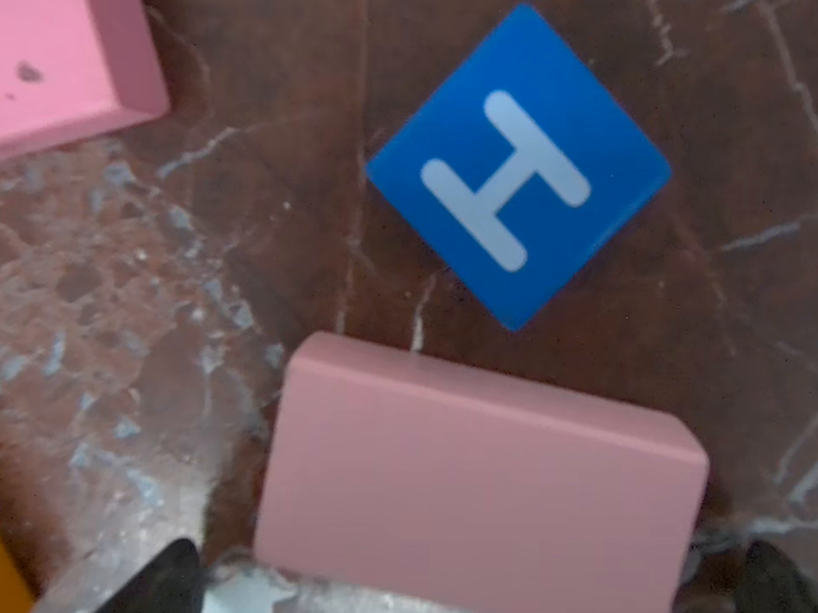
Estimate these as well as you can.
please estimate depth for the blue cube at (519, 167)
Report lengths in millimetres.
78 mm

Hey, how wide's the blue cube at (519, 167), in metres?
0.030 m

